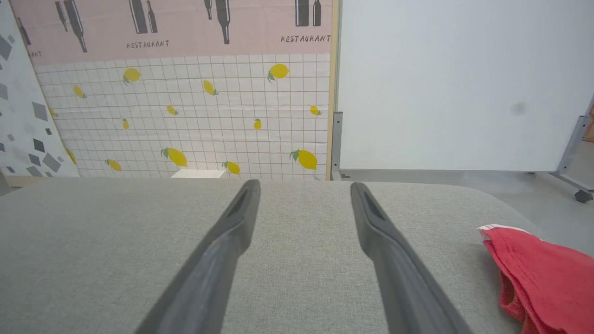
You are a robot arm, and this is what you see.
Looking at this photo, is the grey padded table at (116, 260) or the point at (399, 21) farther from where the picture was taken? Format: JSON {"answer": "point at (399, 21)"}
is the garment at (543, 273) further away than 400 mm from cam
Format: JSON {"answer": false}
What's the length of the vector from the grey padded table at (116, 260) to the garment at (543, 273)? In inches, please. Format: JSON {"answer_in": 18.5}
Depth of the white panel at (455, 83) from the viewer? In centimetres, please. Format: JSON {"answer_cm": 93.7}
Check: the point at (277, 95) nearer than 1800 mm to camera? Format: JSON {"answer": true}
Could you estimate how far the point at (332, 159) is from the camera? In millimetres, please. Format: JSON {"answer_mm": 1004}
